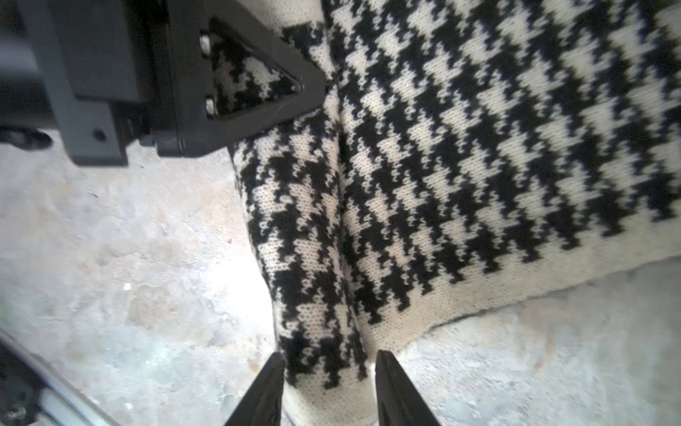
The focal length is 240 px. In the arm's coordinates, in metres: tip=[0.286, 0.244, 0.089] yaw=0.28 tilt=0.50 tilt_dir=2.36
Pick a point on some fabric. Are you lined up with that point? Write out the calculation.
Fabric: pixel (476, 179)
Going straight down, the gripper lands at: (340, 342)
Offset right in the picture ≈ 0.069 m
Offset up in the picture ≈ 0.074 m
Picture right, in the arm's axes = (cos(yaw), sin(yaw)) = (cos(0.28), sin(0.28)) = (0.961, 0.276)
Picture up, in the arm's axes = (-sin(yaw), cos(yaw)) = (-0.276, 0.961)
Move = offset right × picture right + offset up × picture up = 0.069 × (0.961, 0.276) + 0.074 × (-0.276, 0.961) = (0.046, 0.090) m
New position = tip + move = (0.286, 0.244) + (0.046, 0.090) = (0.332, 0.334) m
Length of the move = √(0.046² + 0.090²) = 0.101 m
Lined up (within 0.02 m)? 0.101 ≥ 0.02, so no
